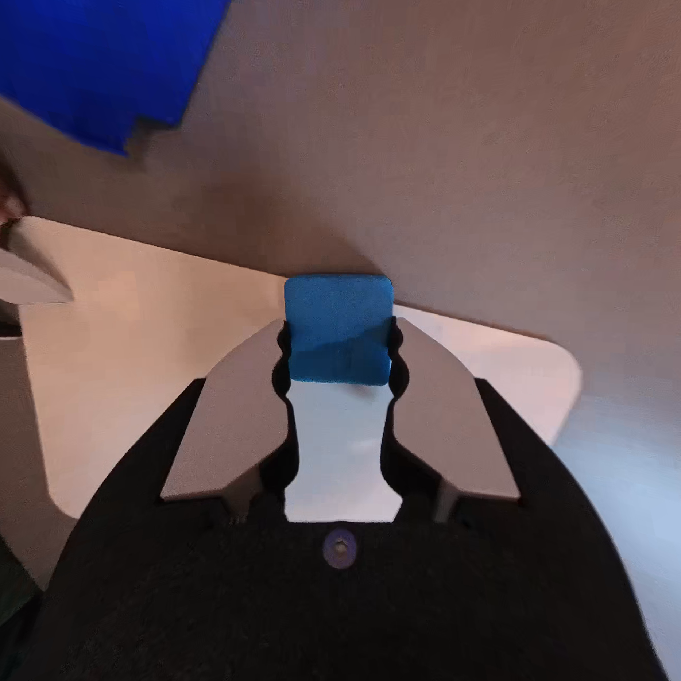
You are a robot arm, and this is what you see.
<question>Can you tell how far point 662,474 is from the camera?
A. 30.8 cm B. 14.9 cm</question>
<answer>B</answer>
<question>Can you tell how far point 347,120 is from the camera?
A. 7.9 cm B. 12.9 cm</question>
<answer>B</answer>
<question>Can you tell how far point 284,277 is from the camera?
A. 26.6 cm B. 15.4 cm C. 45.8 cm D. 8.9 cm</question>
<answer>B</answer>
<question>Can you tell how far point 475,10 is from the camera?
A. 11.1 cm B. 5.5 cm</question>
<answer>A</answer>
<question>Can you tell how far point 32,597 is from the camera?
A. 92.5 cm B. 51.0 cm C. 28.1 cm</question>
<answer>C</answer>
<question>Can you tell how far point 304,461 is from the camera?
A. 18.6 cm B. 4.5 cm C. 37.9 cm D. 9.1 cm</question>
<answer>A</answer>
